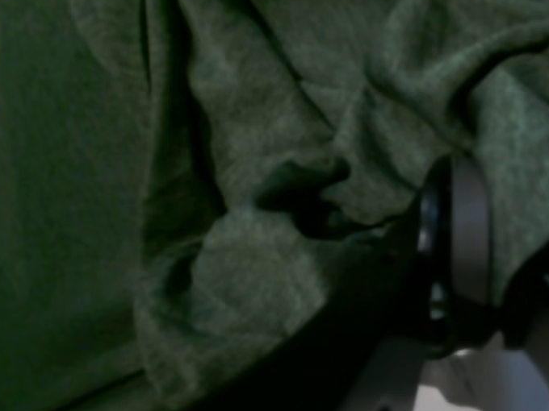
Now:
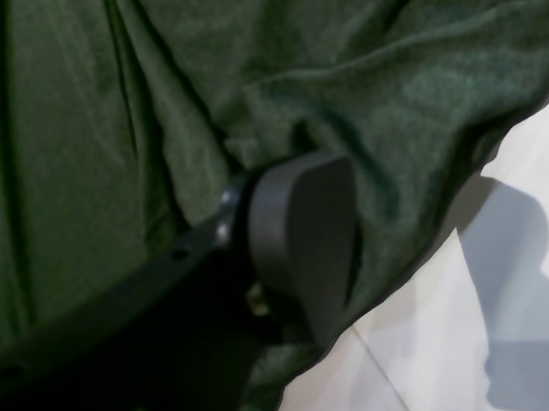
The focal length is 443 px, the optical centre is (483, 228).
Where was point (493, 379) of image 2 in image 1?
out of view
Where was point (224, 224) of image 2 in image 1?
on the gripper
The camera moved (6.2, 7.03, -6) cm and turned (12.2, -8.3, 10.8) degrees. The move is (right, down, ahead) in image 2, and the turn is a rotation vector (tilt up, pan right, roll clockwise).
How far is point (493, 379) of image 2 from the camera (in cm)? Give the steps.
In image 1: out of view, so can't triangulate
Estimated depth ≈ 17.7 cm
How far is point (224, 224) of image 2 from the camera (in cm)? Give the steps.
In image 1: it moves with the camera, so can't triangulate
Estimated depth ≈ 7.0 cm
